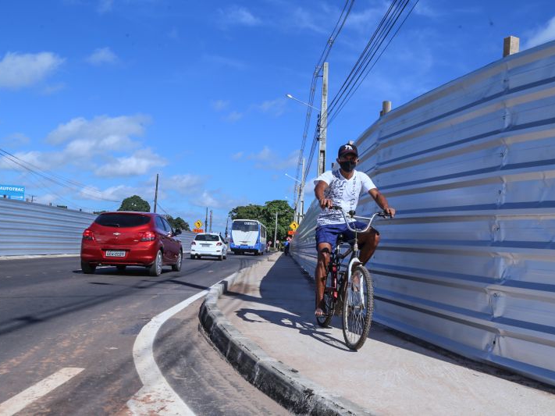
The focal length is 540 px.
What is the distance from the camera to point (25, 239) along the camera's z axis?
21.3 metres

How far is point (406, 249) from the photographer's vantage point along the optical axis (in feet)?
18.5

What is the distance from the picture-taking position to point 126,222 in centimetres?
1301

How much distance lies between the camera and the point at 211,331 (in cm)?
550

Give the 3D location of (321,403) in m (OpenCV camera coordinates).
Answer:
(0.25, 1.10, 3.02)

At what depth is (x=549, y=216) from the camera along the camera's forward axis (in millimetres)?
3593

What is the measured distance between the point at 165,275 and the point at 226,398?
1126 centimetres

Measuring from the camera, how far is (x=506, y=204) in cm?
403

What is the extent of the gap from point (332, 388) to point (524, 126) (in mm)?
2332

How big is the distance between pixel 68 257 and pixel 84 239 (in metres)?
10.2

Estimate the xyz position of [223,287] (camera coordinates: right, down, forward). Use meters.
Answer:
(-0.95, 1.41, 9.47)

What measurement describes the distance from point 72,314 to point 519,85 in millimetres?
5519

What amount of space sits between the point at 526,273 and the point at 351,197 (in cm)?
199

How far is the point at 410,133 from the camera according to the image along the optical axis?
579 cm

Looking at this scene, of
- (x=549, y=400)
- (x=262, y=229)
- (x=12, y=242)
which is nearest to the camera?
(x=549, y=400)

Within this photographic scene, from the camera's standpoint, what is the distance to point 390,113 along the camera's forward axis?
21.4ft

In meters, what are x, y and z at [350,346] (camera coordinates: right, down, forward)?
(0.63, 1.20, 4.63)

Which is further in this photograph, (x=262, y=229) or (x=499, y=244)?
(x=262, y=229)

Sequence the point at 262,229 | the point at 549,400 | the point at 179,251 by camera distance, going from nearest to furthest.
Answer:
the point at 549,400 → the point at 179,251 → the point at 262,229

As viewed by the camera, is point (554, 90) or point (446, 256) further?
point (446, 256)

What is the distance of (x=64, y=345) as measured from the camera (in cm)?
485

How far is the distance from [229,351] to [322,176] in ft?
6.38

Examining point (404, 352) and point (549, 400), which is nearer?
point (549, 400)
